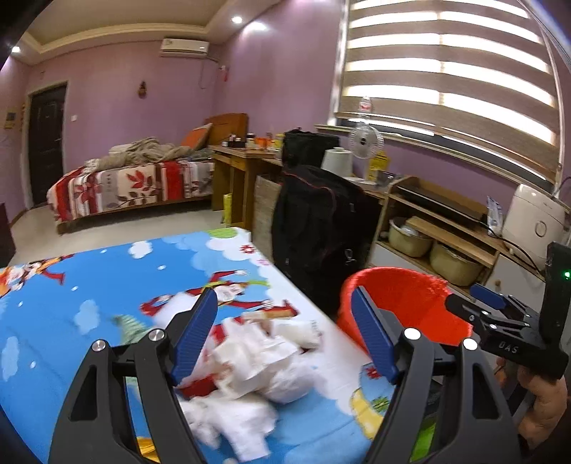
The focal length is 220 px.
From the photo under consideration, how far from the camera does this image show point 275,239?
46.44 inches

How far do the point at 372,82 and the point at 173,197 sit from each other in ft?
6.65

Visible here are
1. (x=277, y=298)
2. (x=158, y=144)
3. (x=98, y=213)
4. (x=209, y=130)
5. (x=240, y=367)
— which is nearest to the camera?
(x=240, y=367)

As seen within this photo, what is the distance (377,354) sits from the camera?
7.4cm

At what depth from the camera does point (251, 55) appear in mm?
1946

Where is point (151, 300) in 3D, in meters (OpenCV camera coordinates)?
(-0.226, 0.112, 0.313)

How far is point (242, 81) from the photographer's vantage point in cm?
220.0

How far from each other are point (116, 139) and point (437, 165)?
12.674ft

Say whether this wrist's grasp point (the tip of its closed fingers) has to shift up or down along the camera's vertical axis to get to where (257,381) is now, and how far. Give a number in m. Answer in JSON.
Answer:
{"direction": "down", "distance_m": 0.105}

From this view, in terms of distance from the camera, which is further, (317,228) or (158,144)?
(158,144)

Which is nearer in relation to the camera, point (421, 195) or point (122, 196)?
point (421, 195)

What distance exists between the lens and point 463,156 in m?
0.69

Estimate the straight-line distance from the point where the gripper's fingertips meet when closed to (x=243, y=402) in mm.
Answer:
140

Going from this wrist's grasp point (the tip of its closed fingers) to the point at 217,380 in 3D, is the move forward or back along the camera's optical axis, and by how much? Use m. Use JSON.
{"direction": "forward", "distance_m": 0.072}

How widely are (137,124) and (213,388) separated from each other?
12.216 feet

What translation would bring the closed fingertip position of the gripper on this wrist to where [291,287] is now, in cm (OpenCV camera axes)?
(1.3, 6.5, 27.6)

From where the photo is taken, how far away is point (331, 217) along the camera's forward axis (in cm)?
83.9

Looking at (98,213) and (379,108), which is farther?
(98,213)

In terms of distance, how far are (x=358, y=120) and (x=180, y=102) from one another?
3.01m

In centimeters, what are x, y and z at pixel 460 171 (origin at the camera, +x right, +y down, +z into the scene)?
(80.5, -29.2, 73.8)

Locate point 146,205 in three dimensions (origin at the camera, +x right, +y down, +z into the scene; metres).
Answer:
(-1.386, -0.292, 1.891)

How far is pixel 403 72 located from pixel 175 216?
231.6 cm

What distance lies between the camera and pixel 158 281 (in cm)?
36.1

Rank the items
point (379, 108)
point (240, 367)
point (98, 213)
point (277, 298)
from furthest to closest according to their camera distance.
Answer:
1. point (98, 213)
2. point (379, 108)
3. point (277, 298)
4. point (240, 367)

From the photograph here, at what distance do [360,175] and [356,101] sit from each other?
1.733ft

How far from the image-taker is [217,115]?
2.93 metres

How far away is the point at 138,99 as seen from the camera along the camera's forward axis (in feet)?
7.75
